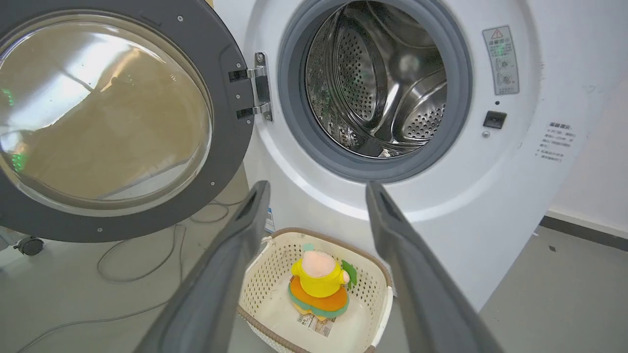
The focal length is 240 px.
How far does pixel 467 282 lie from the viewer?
0.445 meters

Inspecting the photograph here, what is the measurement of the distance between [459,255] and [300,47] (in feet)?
1.563

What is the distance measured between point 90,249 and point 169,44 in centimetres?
81.5

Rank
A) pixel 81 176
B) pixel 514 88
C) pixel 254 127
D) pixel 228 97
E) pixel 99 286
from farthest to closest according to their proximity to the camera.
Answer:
1. pixel 99 286
2. pixel 254 127
3. pixel 228 97
4. pixel 81 176
5. pixel 514 88

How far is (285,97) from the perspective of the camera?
1.623 ft

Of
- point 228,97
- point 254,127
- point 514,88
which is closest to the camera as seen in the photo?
point 514,88

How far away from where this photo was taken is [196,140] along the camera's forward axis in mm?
422

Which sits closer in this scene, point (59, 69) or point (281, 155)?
point (59, 69)

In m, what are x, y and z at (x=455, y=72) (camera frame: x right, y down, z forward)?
(0.189, -0.136, 0.312)

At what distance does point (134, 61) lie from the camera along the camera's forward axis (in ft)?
1.087

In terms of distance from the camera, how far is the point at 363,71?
76.5cm

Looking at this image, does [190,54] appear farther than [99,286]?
No

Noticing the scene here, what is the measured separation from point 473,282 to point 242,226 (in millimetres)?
513

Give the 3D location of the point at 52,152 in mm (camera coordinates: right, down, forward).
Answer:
(-359, -31, 314)

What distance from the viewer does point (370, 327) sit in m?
0.500

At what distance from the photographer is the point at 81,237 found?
0.409 metres

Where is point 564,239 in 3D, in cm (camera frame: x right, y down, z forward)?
(81.6, 20.7, 73.5)

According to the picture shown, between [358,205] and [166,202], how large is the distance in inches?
15.42

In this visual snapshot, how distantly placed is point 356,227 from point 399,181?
0.151 m

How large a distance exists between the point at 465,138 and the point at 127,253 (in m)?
0.979

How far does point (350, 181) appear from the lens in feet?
1.673

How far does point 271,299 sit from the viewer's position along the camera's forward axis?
610 mm
